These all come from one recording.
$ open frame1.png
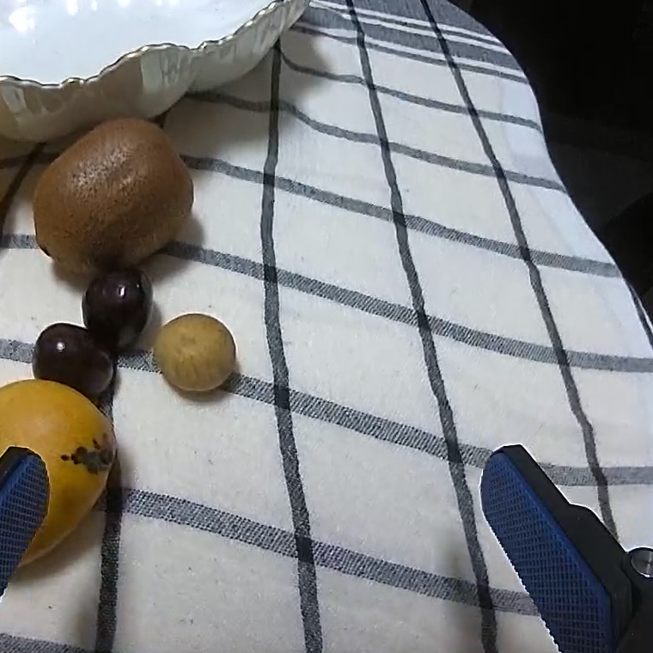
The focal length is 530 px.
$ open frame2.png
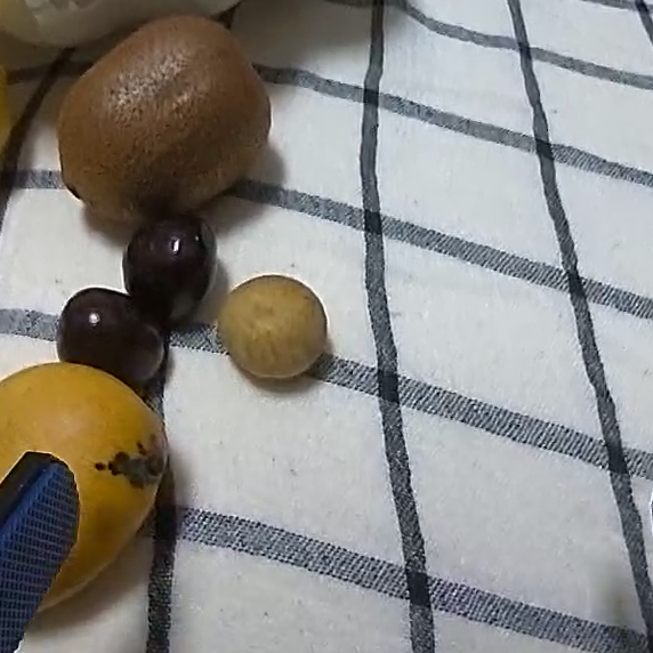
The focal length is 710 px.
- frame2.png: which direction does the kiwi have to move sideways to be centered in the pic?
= right
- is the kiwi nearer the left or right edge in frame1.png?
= left
